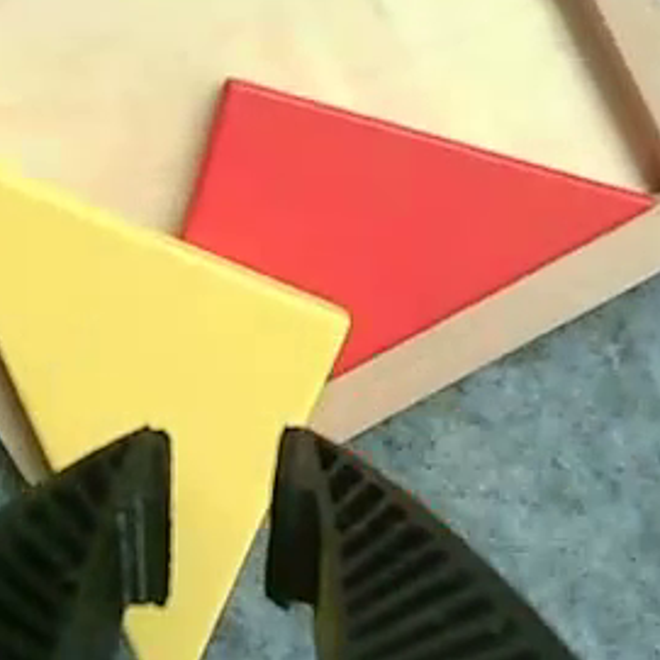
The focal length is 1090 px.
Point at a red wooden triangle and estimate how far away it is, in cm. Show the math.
Position in the image: (403, 225)
Edge pixels: (379, 352), (438, 139)
Span in pixels = √((438 − 379)² + (352 − 139)²) = 221 px
True span ≈ 3.3 cm
Distance from the camera = focal length × true span / span in pixels = 1090 × 3.3 / 221 = 16.3 cm
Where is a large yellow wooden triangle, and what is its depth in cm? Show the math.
Position in the image: (122, 327)
Edge pixels: (35, 433), (323, 302)
Span in pixels = √((323 − 35)² + (433 − 302)²) = 316 px
True span ≈ 4.8 cm
Distance from the camera = focal length × true span / span in pixels = 1090 × 4.8 / 316 = 16.6 cm
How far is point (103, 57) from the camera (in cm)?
16.6
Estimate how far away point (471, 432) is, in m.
0.179
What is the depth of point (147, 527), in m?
0.115
